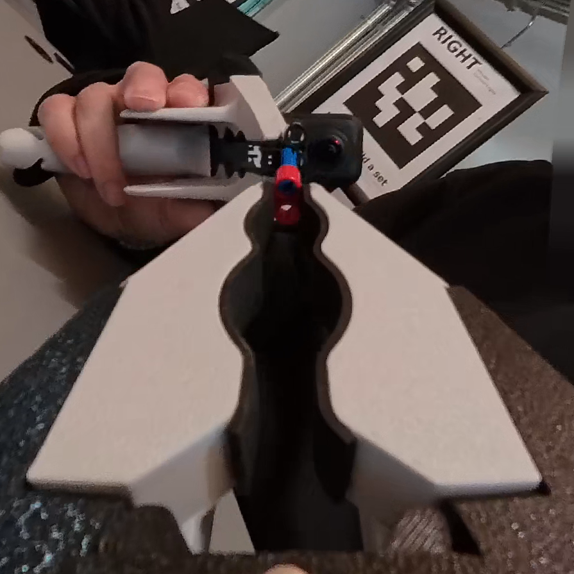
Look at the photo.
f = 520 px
**Question:** How far away does the point at (256, 74) sit from the point where this was shot?
(A) 0.112 meters (B) 0.217 meters (C) 0.058 meters (D) 0.420 meters
**Answer:** B

**Question:** which is nearer, the point at (337, 544) or the point at (324, 132)
(A) the point at (337, 544) (B) the point at (324, 132)
**Answer:** A

**Question:** quick check: the point at (563, 370) or the point at (363, 433) closer to cam?
(A) the point at (563, 370) (B) the point at (363, 433)
**Answer:** B

**Question:** What's the 3D distance the point at (105, 222) to the point at (363, 433)?
(A) 0.251 meters (B) 0.615 meters (C) 0.393 meters (D) 0.964 meters
**Answer:** A

